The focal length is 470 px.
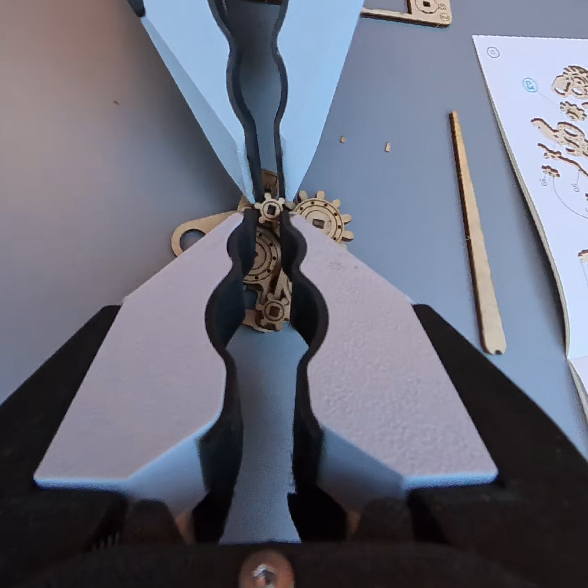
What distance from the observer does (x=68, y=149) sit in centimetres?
16.1

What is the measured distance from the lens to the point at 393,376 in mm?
82

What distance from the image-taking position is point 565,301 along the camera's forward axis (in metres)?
0.189

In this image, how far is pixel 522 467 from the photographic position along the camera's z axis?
0.069m

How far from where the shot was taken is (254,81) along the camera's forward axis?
7.28 inches

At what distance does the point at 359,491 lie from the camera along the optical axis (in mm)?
72

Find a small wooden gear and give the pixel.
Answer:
(271, 208)

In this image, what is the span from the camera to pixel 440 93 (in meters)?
0.205

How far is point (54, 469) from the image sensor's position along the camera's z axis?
0.066 metres

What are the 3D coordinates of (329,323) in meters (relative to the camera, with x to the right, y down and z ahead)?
(0.007, 0.005, 0.092)
